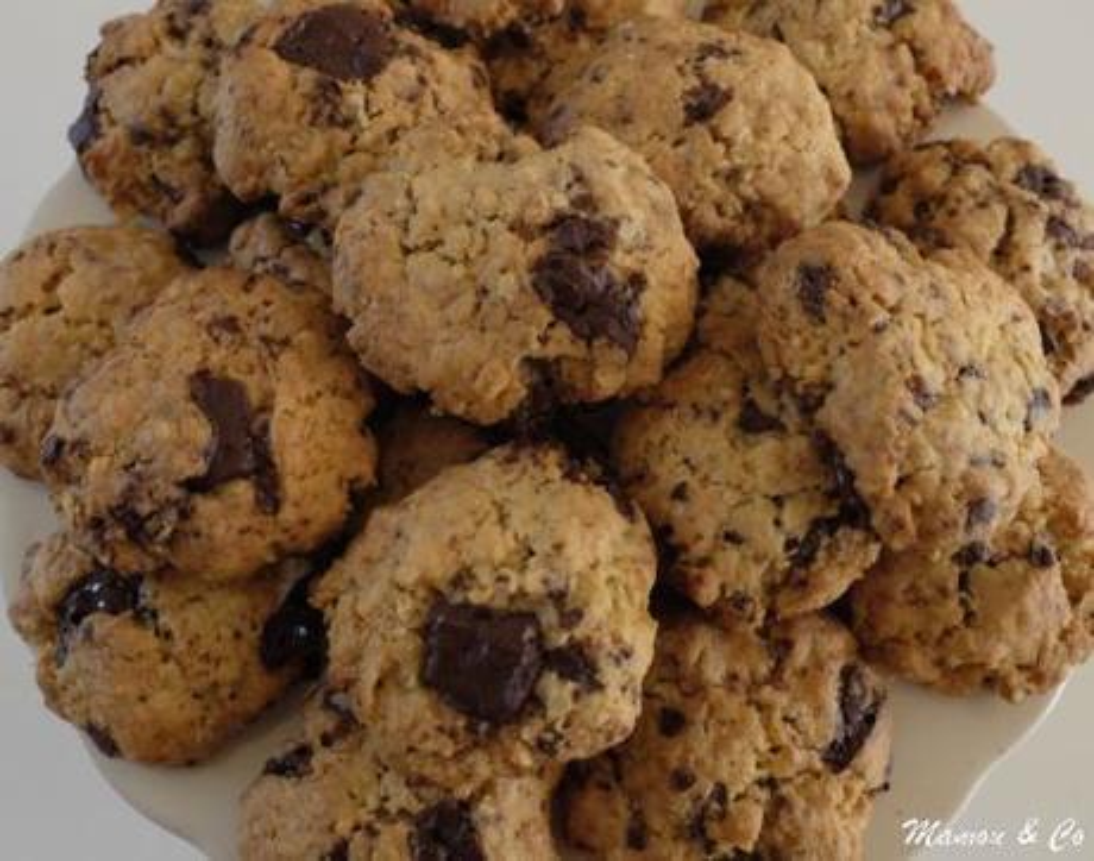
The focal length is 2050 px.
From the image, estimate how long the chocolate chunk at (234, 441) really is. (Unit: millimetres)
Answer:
29mm
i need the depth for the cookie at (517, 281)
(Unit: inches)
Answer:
15in
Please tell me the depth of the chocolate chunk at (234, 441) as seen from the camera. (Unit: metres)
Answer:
0.38m
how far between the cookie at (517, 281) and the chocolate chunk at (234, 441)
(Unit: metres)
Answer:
0.06m
